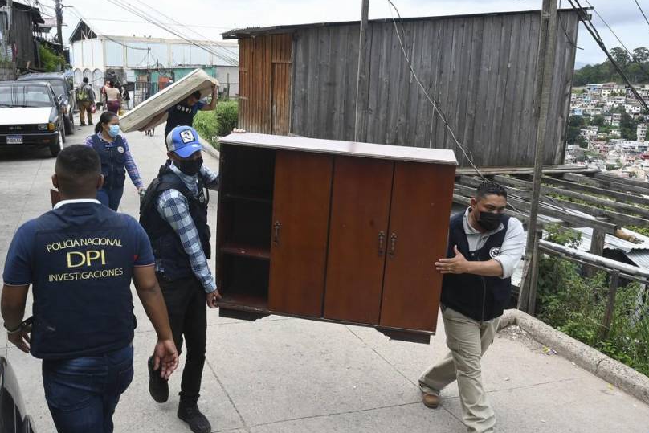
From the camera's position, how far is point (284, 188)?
12.0 ft

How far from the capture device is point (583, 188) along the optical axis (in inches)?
440

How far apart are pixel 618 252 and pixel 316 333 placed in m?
5.29

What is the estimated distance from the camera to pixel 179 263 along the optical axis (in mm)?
3633

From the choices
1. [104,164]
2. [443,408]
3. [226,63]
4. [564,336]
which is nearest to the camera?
[443,408]

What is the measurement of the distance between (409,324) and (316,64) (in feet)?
32.8

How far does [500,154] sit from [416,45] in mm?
2769

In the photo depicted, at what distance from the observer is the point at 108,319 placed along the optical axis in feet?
8.77

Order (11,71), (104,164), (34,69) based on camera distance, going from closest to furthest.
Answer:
(104,164), (11,71), (34,69)

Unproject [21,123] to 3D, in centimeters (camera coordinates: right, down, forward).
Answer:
(-683, -210, 1385)

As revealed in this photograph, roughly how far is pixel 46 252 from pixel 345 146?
1.94 m

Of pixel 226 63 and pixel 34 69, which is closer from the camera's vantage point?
pixel 34 69

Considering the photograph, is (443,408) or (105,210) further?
(443,408)

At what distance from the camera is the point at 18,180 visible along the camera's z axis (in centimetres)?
1183

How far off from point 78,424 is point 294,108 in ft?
38.0

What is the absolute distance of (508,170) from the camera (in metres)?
12.3

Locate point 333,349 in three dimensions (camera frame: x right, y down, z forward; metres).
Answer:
(0.08, 1.12, 5.21)

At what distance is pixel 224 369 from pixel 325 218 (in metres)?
1.77

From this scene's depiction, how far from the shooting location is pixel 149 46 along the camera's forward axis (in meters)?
57.7

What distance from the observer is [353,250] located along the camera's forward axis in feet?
12.1

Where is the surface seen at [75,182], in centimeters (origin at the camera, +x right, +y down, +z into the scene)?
(-105, -14, 260)

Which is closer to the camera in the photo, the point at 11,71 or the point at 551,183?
the point at 551,183

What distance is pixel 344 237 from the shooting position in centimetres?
368
